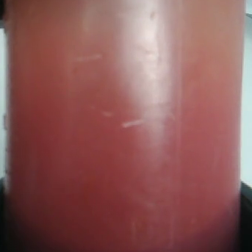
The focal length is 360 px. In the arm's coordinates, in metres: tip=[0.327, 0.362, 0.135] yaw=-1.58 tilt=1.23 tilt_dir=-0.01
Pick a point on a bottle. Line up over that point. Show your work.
Bottle: pixel (124, 127)
Going straight down, the gripper lands at: (117, 221)
Offset right in the picture ≈ 0.000 m
Offset up in the picture ≈ -0.008 m, after correcting for the viewing angle (in raw pixels, the point is above the landing spot)
Picture right, in the arm's axes = (cos(yaw), sin(yaw)) = (cos(-1.58), sin(-1.58)) = (-0.009, -1.000)
Picture up, in the arm's axes = (-sin(yaw), cos(yaw)) = (1.000, -0.009)
Move = offset right × picture right + offset up × picture up = 0.000 × (-0.009, -1.000) + (-0.008) × (1.000, -0.009) = (-0.008, 0.000) m
Target = tip + move = (0.327, 0.362) + (-0.008, 0.000) = (0.319, 0.362) m
Length of the move = √((-0.008)² + 0.000²) = 0.008 m
Lined up before moving (within 0.02 m)? 0.008 < 0.02, so yes
